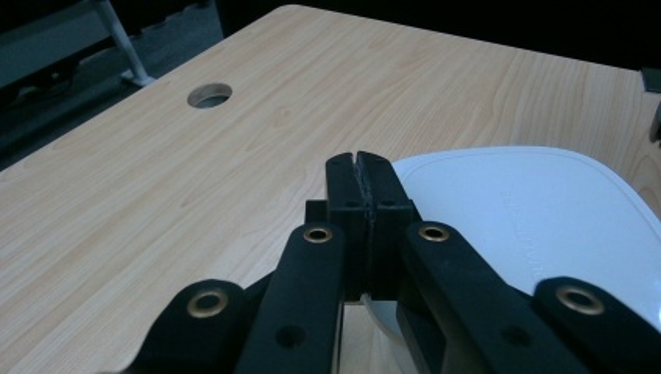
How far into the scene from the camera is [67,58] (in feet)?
5.49

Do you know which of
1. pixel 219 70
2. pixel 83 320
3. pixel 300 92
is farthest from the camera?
pixel 219 70

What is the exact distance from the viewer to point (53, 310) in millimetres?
217

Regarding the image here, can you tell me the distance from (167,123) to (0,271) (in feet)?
0.58

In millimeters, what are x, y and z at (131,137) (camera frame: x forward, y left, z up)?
(332, 196, 49)

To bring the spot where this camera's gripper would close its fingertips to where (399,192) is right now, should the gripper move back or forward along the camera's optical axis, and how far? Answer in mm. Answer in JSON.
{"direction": "back", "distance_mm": 26}

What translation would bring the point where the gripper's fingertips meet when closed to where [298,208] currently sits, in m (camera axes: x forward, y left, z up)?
(0.151, 0.035, -0.014)

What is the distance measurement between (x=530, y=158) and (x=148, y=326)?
22.3 centimetres

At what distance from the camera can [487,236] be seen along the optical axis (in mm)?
91

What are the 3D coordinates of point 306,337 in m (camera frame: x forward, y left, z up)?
(0.050, 0.004, -0.022)

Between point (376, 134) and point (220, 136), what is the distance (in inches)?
5.87

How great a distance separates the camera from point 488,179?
0.328ft

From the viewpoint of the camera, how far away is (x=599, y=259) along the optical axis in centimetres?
8.2

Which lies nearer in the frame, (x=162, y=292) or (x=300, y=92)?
(x=162, y=292)

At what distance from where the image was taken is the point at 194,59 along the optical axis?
1.409ft

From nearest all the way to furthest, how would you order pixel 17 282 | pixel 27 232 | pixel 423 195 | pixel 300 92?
pixel 423 195 → pixel 17 282 → pixel 27 232 → pixel 300 92

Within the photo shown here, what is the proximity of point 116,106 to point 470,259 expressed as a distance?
41.7 centimetres

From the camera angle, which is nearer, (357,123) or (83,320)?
(83,320)

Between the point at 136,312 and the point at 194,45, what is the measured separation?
194.6 cm

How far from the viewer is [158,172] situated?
29.8 centimetres

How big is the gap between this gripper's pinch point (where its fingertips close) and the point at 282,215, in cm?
15.6

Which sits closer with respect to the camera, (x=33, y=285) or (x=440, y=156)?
(x=440, y=156)

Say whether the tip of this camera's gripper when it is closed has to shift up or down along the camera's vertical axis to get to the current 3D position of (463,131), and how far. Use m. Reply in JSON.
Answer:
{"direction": "up", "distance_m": 0.053}

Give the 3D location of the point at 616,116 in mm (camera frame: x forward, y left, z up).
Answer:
(311, -265, 66)

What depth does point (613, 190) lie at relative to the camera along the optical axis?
90 mm

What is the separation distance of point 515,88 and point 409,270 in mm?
351

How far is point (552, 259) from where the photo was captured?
8.5 centimetres
